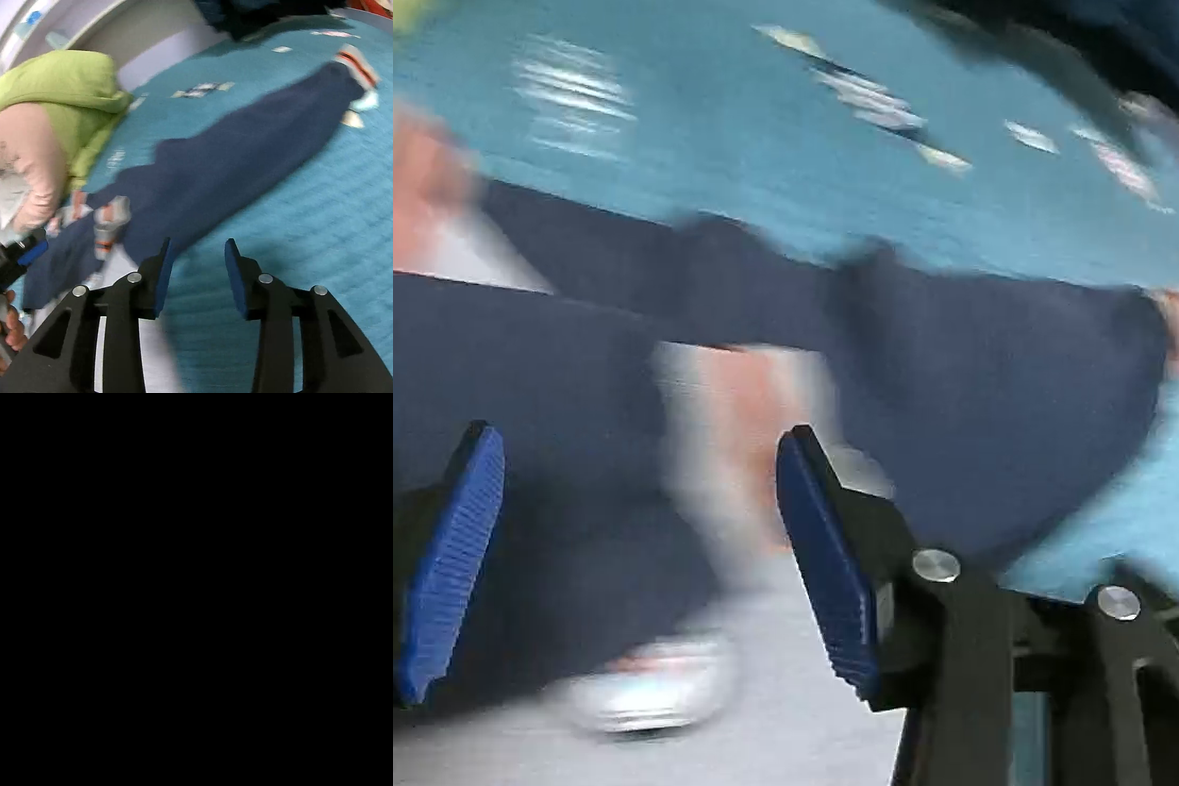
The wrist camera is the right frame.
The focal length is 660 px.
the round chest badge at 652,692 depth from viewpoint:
0.171 metres
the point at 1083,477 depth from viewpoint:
0.330 metres
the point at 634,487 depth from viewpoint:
0.195 metres
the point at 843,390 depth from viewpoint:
0.267 metres
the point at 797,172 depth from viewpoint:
0.340 metres
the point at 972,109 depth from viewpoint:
0.530 metres
